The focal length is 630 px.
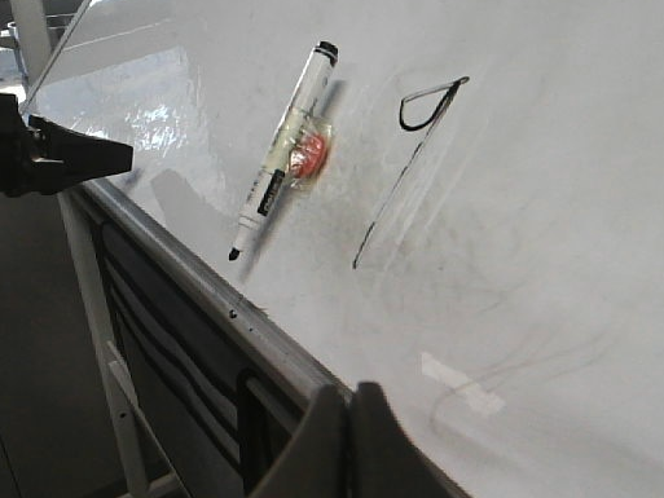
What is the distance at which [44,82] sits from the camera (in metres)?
0.871

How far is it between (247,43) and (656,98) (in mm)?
336

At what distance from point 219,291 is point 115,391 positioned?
2.912 ft

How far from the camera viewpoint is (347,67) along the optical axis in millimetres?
394

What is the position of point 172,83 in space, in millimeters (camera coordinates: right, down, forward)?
(-142, -148, 573)

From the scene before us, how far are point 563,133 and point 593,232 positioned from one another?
1.96 inches

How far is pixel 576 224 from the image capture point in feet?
0.801

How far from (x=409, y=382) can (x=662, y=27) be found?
176mm

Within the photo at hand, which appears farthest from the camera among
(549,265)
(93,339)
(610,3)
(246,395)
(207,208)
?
(93,339)

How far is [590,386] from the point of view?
217 millimetres

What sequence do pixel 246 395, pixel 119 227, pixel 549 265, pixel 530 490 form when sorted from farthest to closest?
pixel 119 227 → pixel 246 395 → pixel 549 265 → pixel 530 490

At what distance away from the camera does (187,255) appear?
43.9 cm

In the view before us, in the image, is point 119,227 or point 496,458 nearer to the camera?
point 496,458

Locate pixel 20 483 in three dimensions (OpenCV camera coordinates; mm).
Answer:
(-566, 426, 1169)

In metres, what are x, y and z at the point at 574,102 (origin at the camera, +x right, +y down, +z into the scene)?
(0.102, -0.062, 0.268)

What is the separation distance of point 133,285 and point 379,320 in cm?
37.1

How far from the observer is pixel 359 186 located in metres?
0.342

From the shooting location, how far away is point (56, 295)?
3.551 feet

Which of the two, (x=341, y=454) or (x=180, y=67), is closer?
(x=341, y=454)

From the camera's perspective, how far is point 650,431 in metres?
0.198

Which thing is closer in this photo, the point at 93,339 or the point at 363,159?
the point at 363,159

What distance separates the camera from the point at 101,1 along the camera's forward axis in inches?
32.49

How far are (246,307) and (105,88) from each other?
42.5 centimetres
